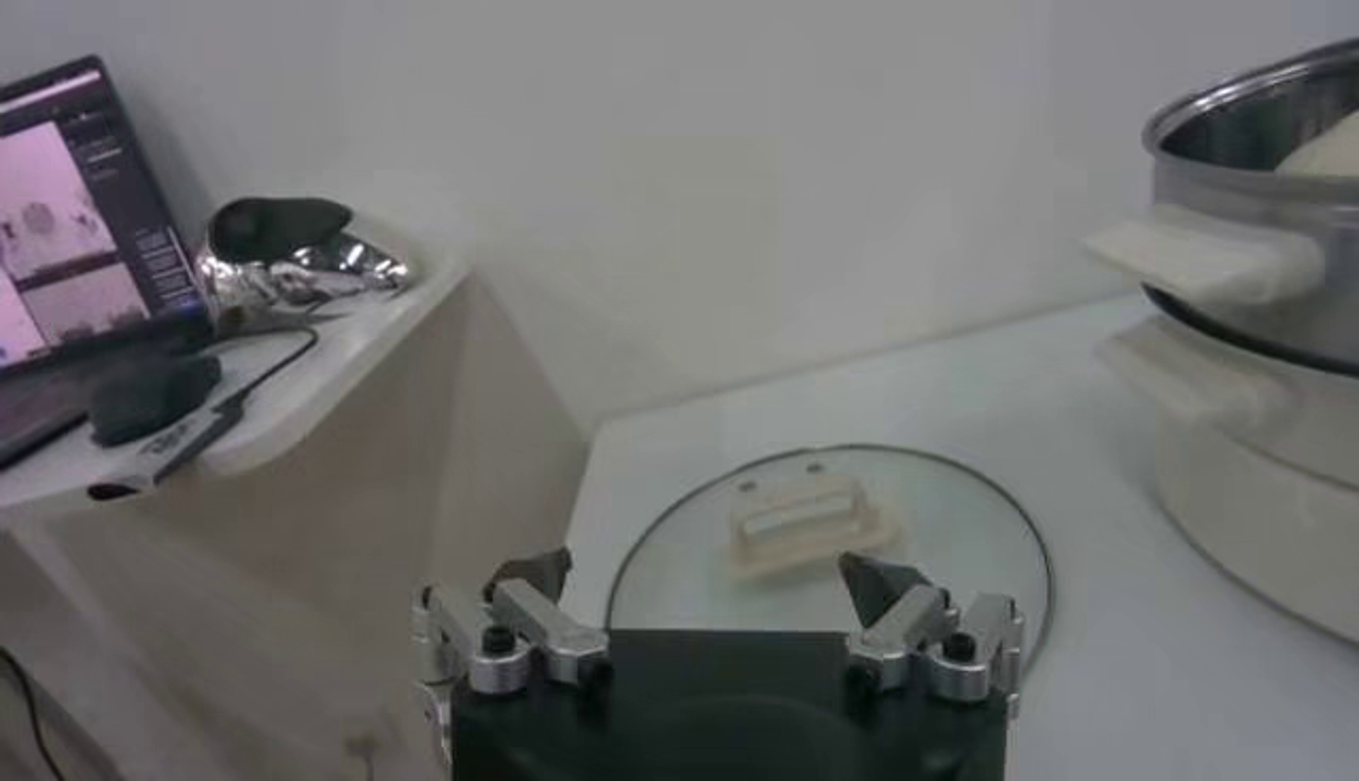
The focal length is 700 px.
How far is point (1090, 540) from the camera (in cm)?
41.7
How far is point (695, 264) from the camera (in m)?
0.67
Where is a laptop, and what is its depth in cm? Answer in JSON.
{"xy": [100, 300], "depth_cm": 67.6}
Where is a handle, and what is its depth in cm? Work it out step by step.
Position in the image: (1211, 387)
Endpoints: (1112, 339), (1273, 420)
Apparent size = √((1273 − 1112)² + (420 − 339)²) = 180 px
Actual size ≈ 7.8 cm
Depth = focal length × actual size / apparent size = 700 × 7.8 / 180 = 30.3 cm
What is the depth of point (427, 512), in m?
0.82
